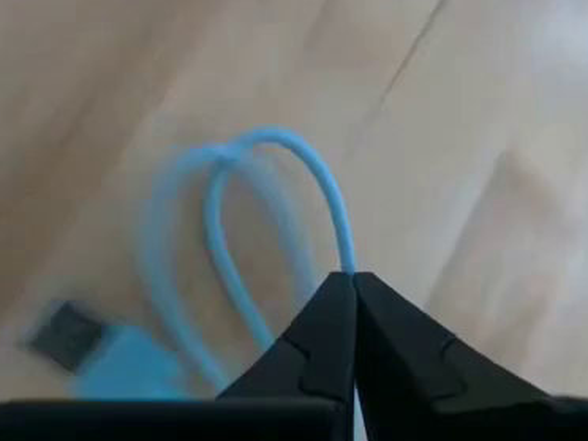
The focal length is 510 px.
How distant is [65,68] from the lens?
0.096 metres

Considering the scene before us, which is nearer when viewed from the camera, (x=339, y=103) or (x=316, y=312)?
(x=316, y=312)

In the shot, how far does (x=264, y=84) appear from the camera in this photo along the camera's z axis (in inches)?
4.50

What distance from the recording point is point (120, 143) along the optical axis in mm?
101

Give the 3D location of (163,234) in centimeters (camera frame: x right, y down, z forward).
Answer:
(-2.7, 0.3, 10.6)

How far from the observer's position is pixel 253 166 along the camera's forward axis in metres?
0.114

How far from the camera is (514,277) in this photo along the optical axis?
155 millimetres

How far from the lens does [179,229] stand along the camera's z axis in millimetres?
108

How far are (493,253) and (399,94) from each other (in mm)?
56

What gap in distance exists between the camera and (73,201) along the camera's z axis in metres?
0.098

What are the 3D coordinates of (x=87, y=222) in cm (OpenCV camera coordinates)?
(-4.0, 0.0, 10.0)

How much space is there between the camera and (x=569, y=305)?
0.168m

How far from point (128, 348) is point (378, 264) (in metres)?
0.063

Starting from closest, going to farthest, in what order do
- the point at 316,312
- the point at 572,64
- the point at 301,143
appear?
the point at 316,312
the point at 301,143
the point at 572,64

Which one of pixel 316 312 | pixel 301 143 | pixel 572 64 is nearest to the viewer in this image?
pixel 316 312

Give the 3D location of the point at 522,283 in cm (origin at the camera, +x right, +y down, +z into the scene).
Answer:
(7.1, 2.0, 15.7)

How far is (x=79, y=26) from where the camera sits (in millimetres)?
97

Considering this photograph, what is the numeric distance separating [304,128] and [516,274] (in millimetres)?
84

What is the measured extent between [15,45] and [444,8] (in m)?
0.105

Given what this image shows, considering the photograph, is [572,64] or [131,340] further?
[572,64]

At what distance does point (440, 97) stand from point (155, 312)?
0.091 metres

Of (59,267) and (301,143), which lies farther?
(301,143)

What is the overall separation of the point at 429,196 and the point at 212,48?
2.69 inches
